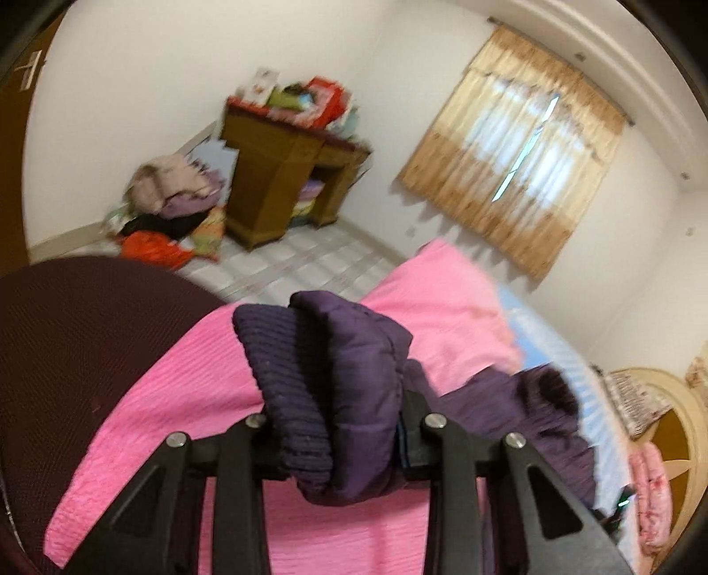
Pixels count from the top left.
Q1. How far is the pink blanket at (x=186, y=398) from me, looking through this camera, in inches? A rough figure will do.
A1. Maybe 8 inches.

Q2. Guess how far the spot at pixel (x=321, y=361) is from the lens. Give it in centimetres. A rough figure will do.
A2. Depth: 9 centimetres.

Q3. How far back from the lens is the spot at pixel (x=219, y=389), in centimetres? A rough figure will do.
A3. The camera is 22 centimetres from the spot at pixel (x=219, y=389).

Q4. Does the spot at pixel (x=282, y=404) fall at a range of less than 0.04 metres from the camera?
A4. nope

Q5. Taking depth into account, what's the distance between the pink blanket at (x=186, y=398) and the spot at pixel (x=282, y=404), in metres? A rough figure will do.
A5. Just about 0.18 metres.

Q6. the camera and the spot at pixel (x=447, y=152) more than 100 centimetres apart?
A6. yep

